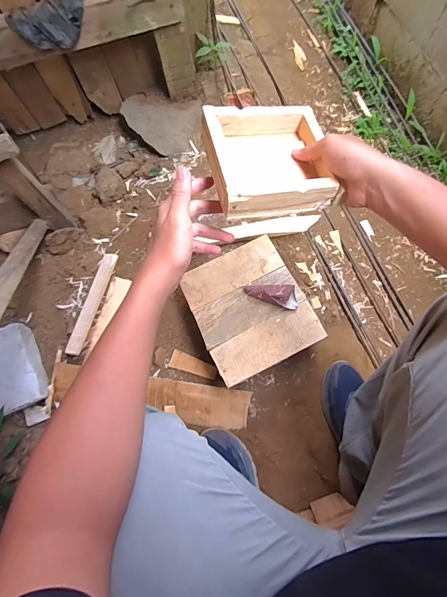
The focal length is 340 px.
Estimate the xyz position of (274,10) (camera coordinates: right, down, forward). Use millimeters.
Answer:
(211, -1177, 1336)

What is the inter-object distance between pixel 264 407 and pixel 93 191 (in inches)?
31.67

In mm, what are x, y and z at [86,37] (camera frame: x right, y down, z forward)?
(-335, -645, 844)

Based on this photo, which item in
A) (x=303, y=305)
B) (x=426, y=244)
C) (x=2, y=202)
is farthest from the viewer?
(x=2, y=202)

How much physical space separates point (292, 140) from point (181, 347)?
0.54 m

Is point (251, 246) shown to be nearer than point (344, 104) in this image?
Yes

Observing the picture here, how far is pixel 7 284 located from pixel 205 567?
0.52 meters

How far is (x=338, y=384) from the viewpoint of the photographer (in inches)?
28.56

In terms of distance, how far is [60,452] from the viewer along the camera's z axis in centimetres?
30.3

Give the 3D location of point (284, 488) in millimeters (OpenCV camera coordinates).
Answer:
(125, 381, 696)

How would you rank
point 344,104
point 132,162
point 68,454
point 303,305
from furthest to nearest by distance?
1. point 344,104
2. point 132,162
3. point 303,305
4. point 68,454

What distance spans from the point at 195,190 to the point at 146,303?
166 mm

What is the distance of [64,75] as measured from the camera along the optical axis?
1.02 meters

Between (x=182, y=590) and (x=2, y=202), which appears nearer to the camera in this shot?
(x=182, y=590)

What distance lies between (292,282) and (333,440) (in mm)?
343

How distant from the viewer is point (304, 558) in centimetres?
43.0

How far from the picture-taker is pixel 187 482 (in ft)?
1.27

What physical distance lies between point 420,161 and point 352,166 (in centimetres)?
87.3

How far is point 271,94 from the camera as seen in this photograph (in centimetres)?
117.3

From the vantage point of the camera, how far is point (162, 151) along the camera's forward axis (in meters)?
1.05

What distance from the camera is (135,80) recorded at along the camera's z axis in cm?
109.9

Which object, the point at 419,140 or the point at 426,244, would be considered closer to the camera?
the point at 426,244

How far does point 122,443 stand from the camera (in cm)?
31.7
